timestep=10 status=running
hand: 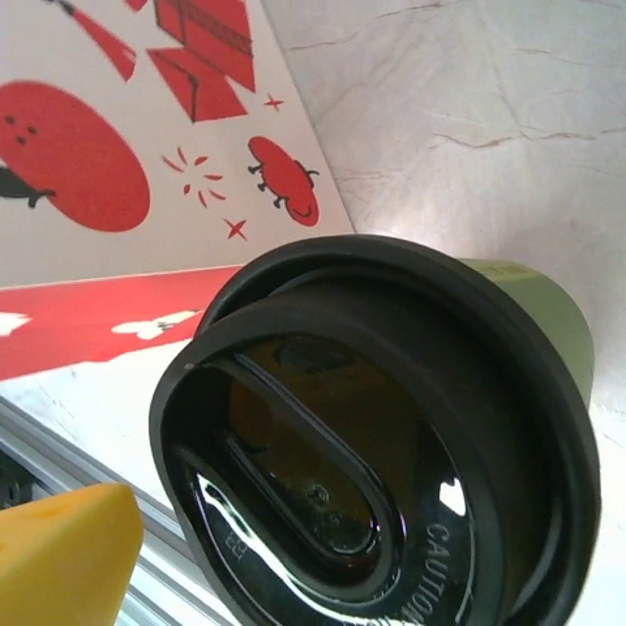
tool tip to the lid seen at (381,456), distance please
roughly 0.7 inches
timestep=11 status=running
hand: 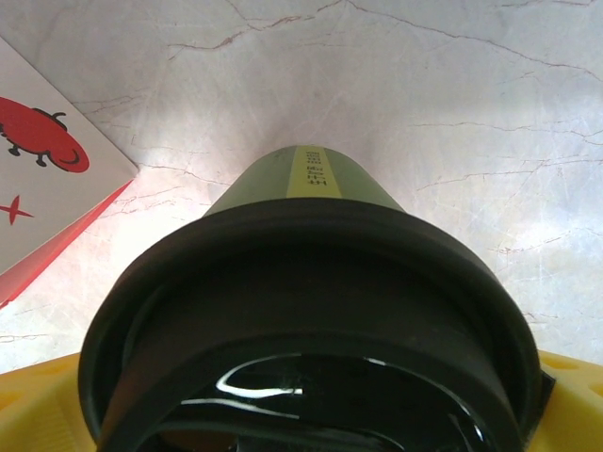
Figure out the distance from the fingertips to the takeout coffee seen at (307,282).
roughly 1.8 inches
